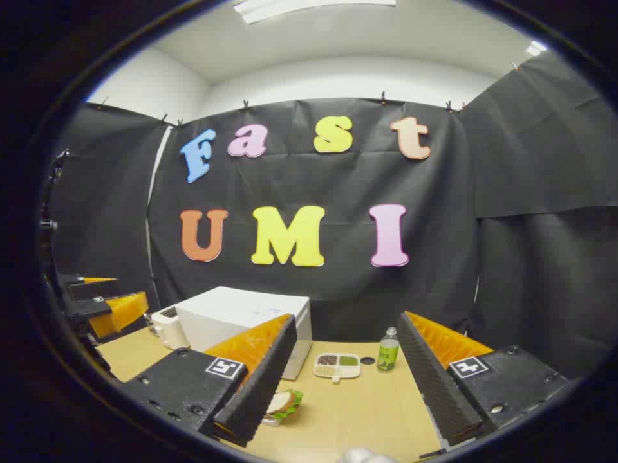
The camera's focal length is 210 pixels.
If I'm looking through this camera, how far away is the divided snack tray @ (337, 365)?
Roughly 581 millimetres.
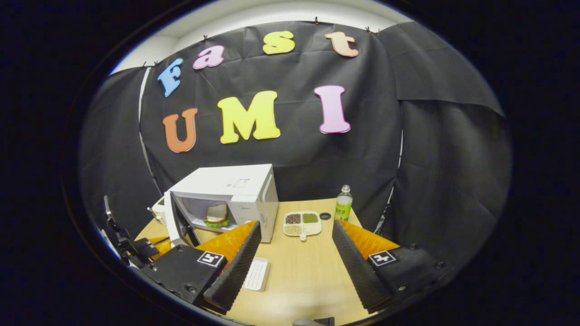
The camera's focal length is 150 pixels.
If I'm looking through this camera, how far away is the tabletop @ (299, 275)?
Roughly 334 millimetres.
